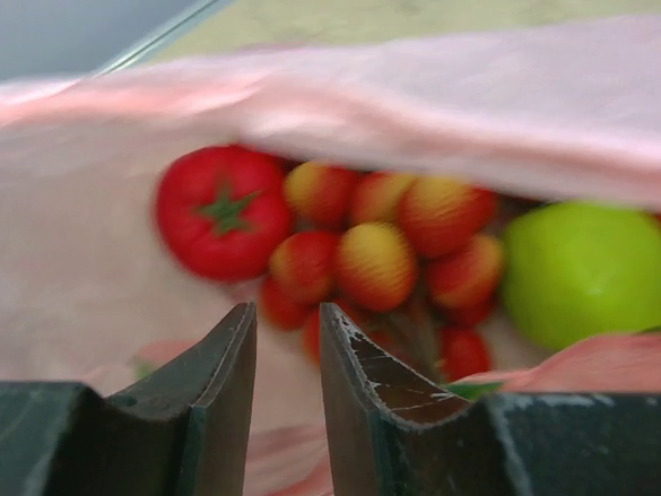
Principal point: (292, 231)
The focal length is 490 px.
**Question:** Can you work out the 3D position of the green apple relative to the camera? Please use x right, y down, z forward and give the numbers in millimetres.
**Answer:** (130, 20, 210)

